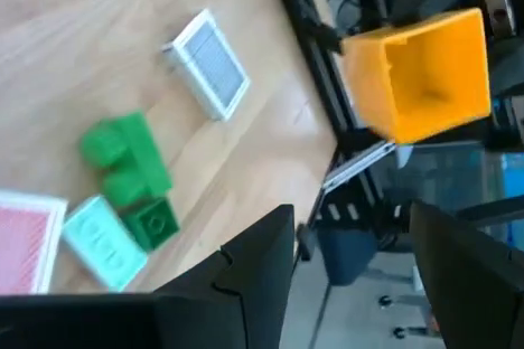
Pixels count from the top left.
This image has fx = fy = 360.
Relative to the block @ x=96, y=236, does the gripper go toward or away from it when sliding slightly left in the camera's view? Toward.
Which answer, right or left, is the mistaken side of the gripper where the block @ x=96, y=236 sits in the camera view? Right.
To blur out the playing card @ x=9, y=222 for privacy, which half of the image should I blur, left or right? Left.
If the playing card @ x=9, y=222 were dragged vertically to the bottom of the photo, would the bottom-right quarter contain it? No.
